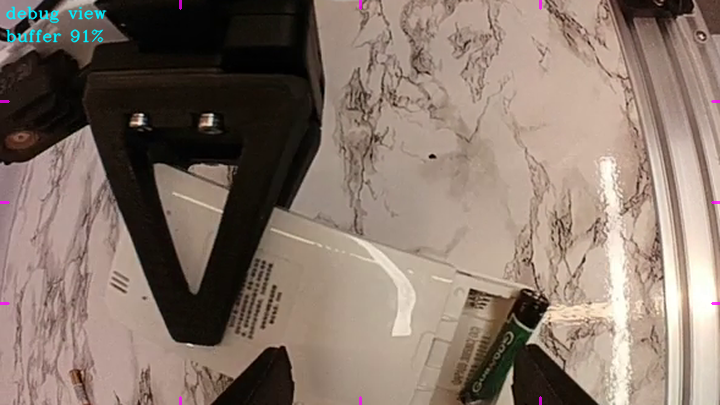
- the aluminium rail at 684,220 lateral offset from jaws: 18.8 cm to the right
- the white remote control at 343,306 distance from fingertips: 2.6 cm
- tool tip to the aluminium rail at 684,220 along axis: 12.7 cm
